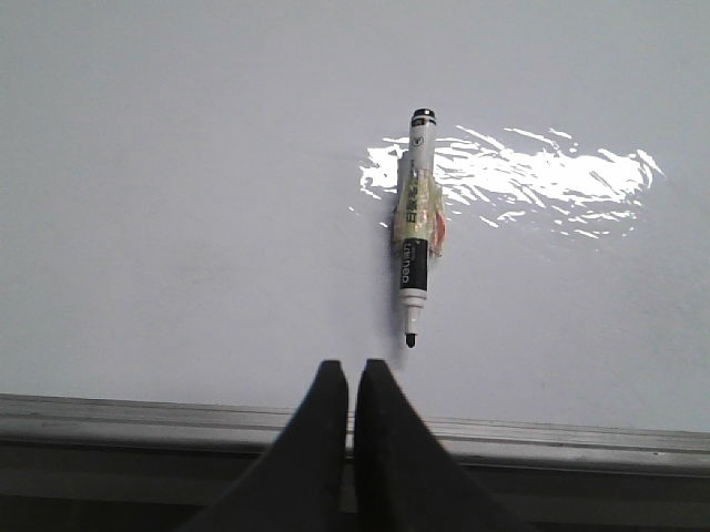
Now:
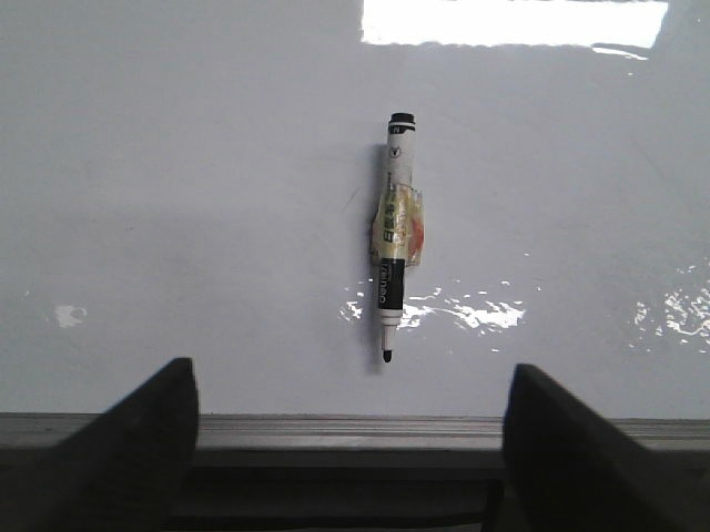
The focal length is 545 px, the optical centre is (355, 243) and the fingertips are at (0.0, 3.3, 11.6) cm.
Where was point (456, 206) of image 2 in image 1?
[476, 206]
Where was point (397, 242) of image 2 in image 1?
[420, 223]
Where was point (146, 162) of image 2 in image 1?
[170, 155]
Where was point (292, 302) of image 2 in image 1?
[310, 289]
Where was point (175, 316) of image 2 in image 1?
[192, 300]
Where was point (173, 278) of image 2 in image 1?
[192, 262]
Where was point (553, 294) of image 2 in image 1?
[580, 293]
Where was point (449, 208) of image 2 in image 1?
[469, 208]
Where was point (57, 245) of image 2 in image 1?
[78, 228]
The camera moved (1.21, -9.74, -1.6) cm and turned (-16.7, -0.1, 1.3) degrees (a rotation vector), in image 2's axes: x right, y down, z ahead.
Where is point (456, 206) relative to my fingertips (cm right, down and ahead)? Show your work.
Match in image 1: (476, 206)
Lens distortion: small
Corrected for the turn = (476, 206) rotated by (16.7, 0.1, -1.3) degrees = (482, 35)
Parallax in y = 35 - 206 = -171 px
Pixels from centre = 35 - 243 = -208 px
Depth = (focal length * move down - pixels from centre * move ahead) / parallax = (545 * (-9.74) - (-208) * (-1.6)) / (-171) = (-5308.3 - 332.8) / (-171) = -5641.1 / (-171) = 33.0 cm
Right of the camera = (x - centre x) * depth / focal length = (456 - 355) * 33.0 / 545 = 6.1 cm
Down from the camera = (y - centre y) * depth / focal length = (206 - 243) * 33.0 / 545 = -2.2 cm
Offset = (right, down, depth) - fingertips = (6.1, -2.2, 33.0) - (0.0, 3.3, 11.6) = (6.1, -5.5, 21.4) cm
Between the fingers? no
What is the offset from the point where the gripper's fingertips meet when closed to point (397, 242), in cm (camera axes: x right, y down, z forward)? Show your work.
Match in image 1: (420, 223)
Lens distortion: small
Corrected for the turn = (420, 223) rotated by (16.7, 0.1, -1.3) degrees = (422, 56)
Parallax in y = 56 - 242 = -186 px
Pixels from centre = 56 - 243 = -187 px
Depth = (focal length * move down - pixels from centre * move ahead) / parallax = (545 * (-9.74) - (-187) * (-1.6)) / (-186) = (-5308.3 - 299.2) / (-186) = -5607.5 / (-186) = 30.1 cm
Right of the camera = (x - centre x) * depth / focal length = (397 - 355) * 30.1 / 545 = 2.3 cm
Down from the camera = (y - centre y) * depth / focal length = (242 - 243) * 30.1 / 545 = -0.1 cm
Offset = (right, down, depth) - fingertips = (2.3, -0.1, 30.1) - (0.0, 3.3, 11.6) = (2.3, -3.4, 18.5) cm
Between the fingers? no
